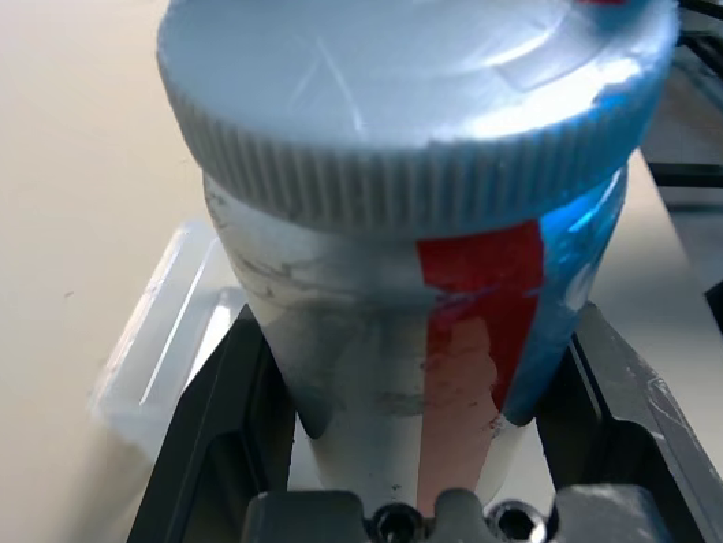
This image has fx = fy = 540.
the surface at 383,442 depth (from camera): 86 mm
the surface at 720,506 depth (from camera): 66 mm
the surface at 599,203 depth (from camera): 61 mm
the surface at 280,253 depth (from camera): 62 mm
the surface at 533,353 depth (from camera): 77 mm
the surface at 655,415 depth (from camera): 78 mm
